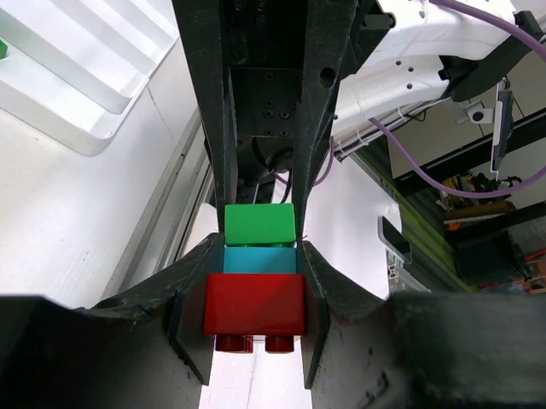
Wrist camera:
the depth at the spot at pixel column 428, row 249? 370.2cm.
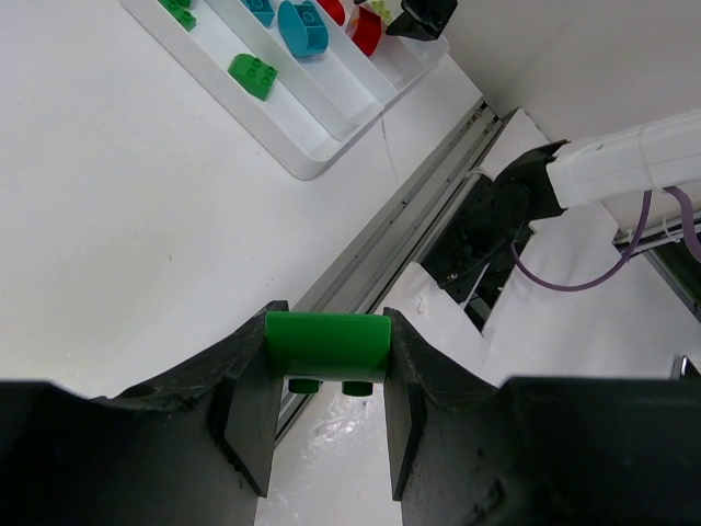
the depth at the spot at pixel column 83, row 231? 34.4cm.
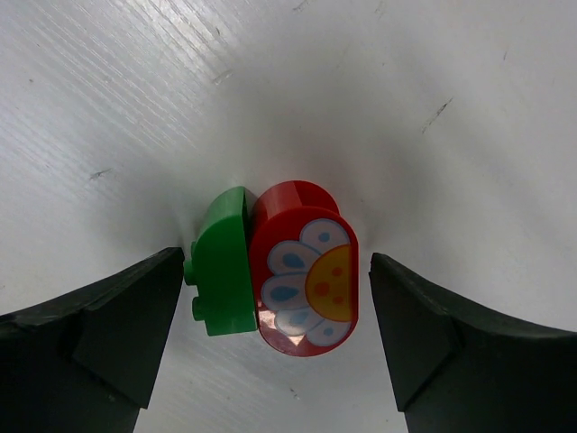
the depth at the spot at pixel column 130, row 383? 10.4cm.
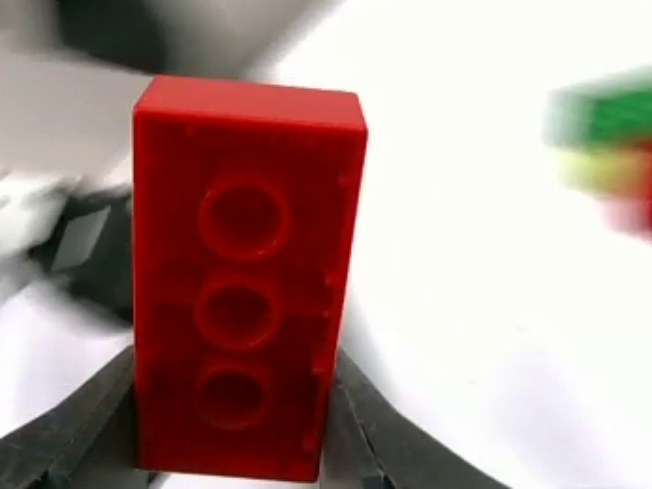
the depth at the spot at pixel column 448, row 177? 48.3cm.
